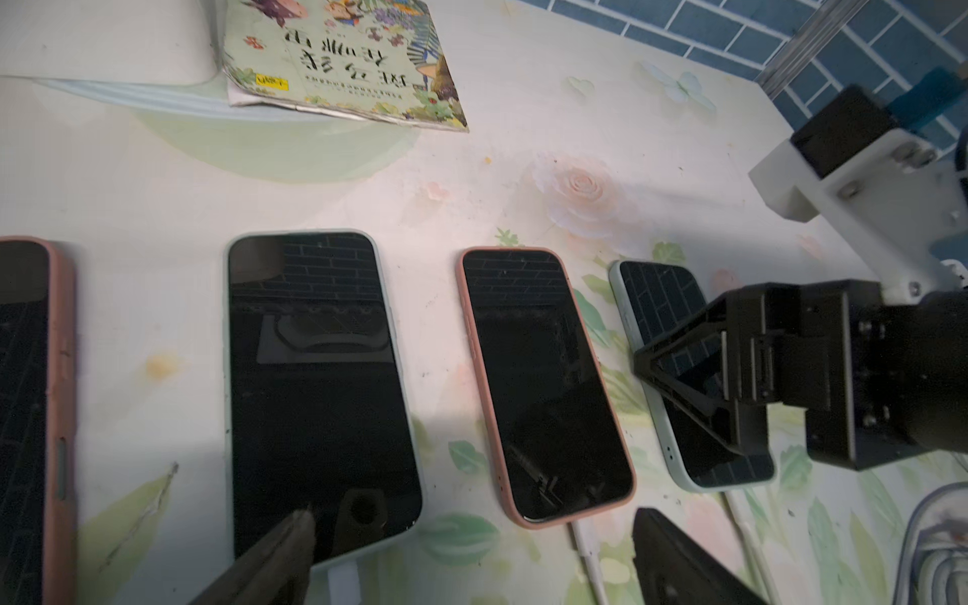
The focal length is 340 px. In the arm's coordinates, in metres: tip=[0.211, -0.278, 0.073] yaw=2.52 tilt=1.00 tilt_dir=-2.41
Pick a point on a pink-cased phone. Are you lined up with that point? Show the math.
Pink-cased phone: at (516, 515)
Where the gripper would land if it went straight down: (427, 517)
Offset right in the image ≈ 0.040 m
Offset up in the image ≈ 0.001 m
Image right, in the arm's axes = (cos(yaw), sin(yaw)) = (cos(2.52), sin(2.52)) = (-0.813, 0.582)
Image up, in the arm's axes = (-sin(yaw), cos(yaw)) = (-0.582, -0.813)
Move = offset right × image right + offset up × image up = 0.040 × (-0.813, 0.582) + 0.001 × (-0.582, -0.813) = (-0.033, 0.022) m
New position = tip + move = (0.211, -0.278) + (-0.033, 0.022) = (0.178, -0.256) m
Length of the move = √((-0.033)² + 0.022²) = 0.040 m
Lined up (within 0.02 m)? 0.040 ≥ 0.02, so no
